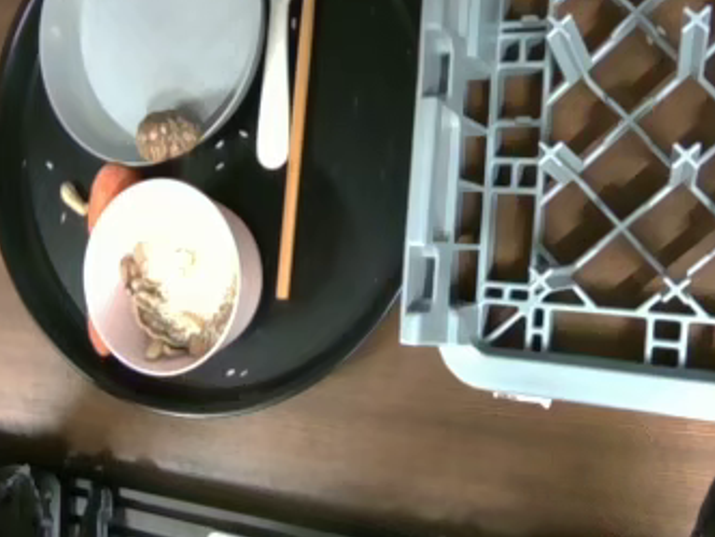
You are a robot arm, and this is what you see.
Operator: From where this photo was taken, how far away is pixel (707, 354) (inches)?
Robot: 13.5 inches.
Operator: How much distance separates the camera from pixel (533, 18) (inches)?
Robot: 14.4 inches.
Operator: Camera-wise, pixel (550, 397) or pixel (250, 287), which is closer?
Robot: Pixel (550, 397).
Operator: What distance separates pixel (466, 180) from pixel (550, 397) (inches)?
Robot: 4.9 inches.
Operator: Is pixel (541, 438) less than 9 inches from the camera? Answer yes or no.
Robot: No.
